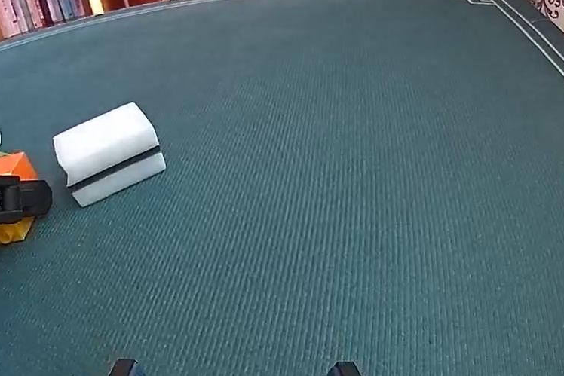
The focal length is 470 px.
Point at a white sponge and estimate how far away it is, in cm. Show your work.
Position in the image: (108, 152)
Edge pixels: (65, 173), (155, 132)
Span in pixels = sqrt((155 - 65)^2 + (173 - 132)^2) = 99 px
Physical span: about 5.0 cm
Depth = focal length * physical span / span in pixels = 470 * 5.0 / 99 = 23.7 cm
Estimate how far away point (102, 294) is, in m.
0.192
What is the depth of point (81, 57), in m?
0.422
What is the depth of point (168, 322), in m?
0.175
